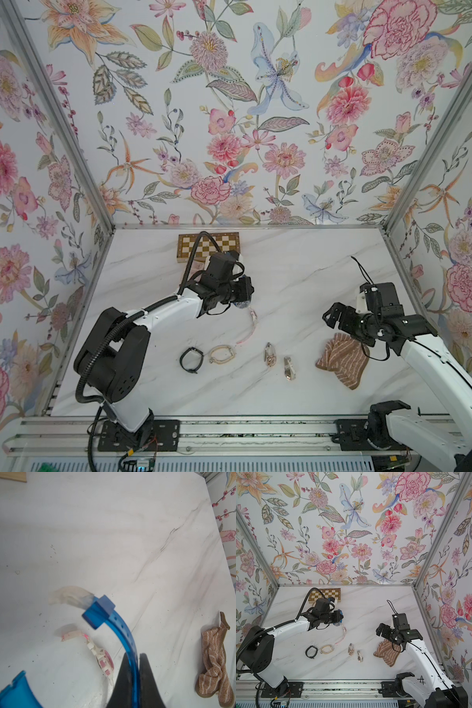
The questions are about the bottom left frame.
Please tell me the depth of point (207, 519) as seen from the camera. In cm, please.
about 41.9 centimetres
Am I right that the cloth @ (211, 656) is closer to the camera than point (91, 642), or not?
no
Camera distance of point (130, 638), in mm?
about 70 millimetres
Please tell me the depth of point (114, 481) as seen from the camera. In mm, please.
about 257 millimetres
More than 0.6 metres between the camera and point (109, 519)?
no
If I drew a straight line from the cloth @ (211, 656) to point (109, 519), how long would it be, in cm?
about 33.9 centimetres
